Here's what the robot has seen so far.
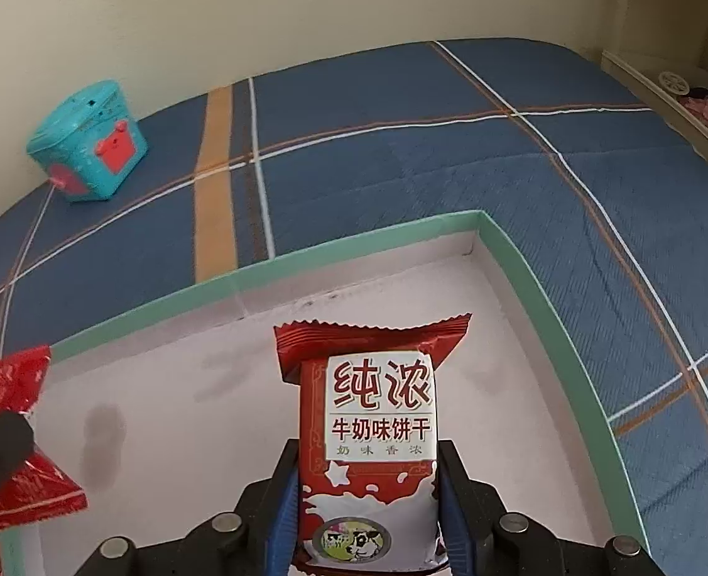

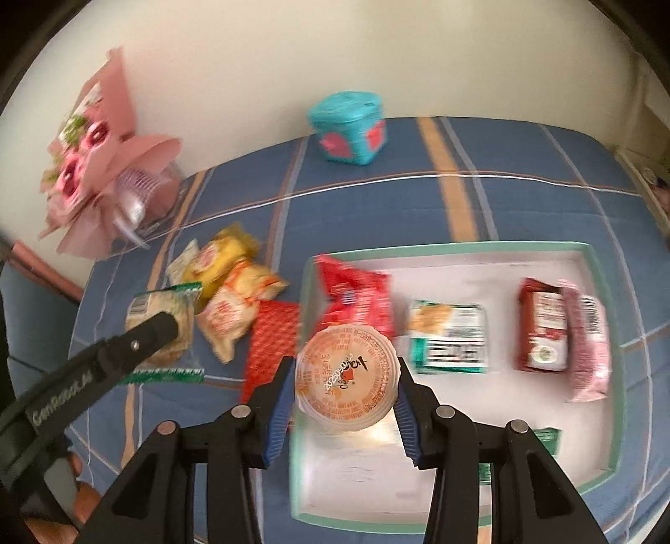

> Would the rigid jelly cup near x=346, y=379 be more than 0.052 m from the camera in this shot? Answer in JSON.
{"estimate": true}
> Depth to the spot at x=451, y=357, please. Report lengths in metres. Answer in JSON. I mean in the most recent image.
{"estimate_m": 0.167}
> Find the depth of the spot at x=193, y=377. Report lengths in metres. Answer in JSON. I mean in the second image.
{"estimate_m": 0.130}
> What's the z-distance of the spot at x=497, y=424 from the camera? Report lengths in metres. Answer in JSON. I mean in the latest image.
{"estimate_m": 0.158}
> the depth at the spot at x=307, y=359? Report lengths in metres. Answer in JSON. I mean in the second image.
{"estimate_m": 0.114}
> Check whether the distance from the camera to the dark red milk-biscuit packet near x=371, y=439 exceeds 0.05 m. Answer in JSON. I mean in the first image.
{"estimate": true}
